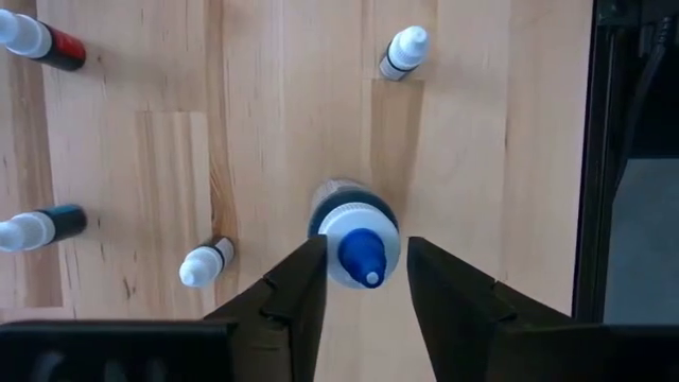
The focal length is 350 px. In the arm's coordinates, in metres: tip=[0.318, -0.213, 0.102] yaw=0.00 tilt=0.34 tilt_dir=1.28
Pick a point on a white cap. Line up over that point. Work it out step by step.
White cap: at (331, 229)
Where the gripper would land: (373, 254)
Error right in the image ≈ -0.013 m
Error up in the image ≈ 0.007 m
Image right, in the arm's axes = (cos(yaw), sin(yaw)) = (cos(0.00), sin(0.00)) = (1.000, 0.000)
Image up, in the arm's axes = (-sin(yaw), cos(yaw)) = (0.000, 1.000)
Move = error right × image right + error up × image up = -0.013 × (1.000, 0.000) + 0.007 × (0.000, 1.000) = (-0.013, 0.007) m
Target = tip + move = (0.318, -0.213) + (-0.013, 0.007) = (0.305, -0.206) m
Length of the move = √((-0.013)² + 0.007²) = 0.015 m
Lined up before the move (within 0.02 m)? 0.015 < 0.02, so yes
